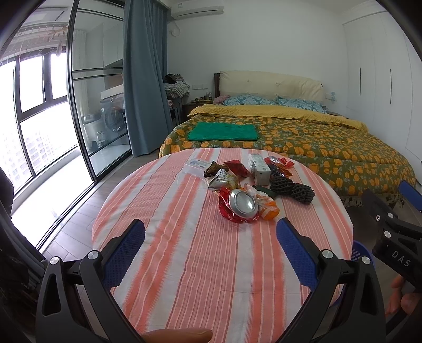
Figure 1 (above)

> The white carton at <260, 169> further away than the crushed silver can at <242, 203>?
yep
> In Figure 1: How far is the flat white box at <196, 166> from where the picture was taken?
roughly 49.1 cm
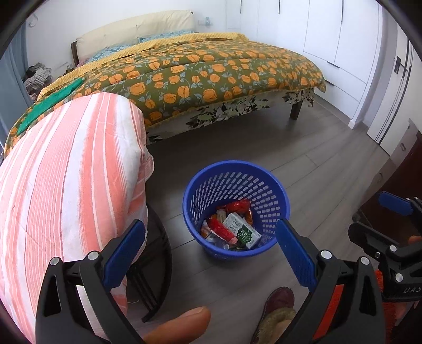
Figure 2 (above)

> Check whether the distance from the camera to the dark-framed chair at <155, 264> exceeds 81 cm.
nope
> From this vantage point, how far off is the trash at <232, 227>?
roughly 48.5 cm
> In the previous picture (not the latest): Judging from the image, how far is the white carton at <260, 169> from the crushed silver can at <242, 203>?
roughly 16.0 cm
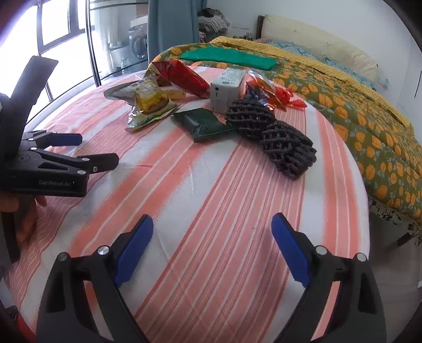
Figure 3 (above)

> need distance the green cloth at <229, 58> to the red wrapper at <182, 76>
roughly 41.0 cm
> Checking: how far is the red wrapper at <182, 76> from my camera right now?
roughly 21.3 cm
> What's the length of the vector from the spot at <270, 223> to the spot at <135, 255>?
roughly 10.5 cm
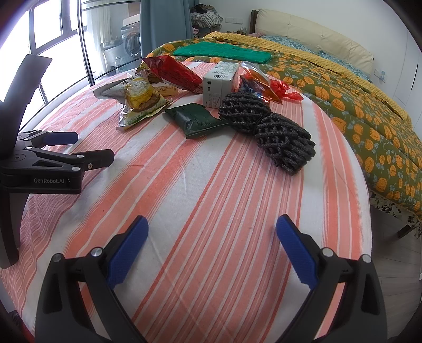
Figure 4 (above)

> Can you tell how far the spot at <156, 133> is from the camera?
roughly 18.3 cm
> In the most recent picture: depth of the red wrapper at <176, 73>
roughly 20.5 cm
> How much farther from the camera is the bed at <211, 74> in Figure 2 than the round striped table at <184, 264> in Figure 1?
24.6 cm
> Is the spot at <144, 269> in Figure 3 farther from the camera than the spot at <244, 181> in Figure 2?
nope
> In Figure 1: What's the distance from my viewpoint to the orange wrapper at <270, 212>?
roughly 31.6 cm
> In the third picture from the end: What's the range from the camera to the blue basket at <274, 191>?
roughly 41.7 cm
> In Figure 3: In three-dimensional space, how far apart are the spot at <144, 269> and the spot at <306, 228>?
roughly 13.6 cm
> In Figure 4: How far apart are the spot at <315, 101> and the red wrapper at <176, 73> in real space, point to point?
roughly 36.0 cm
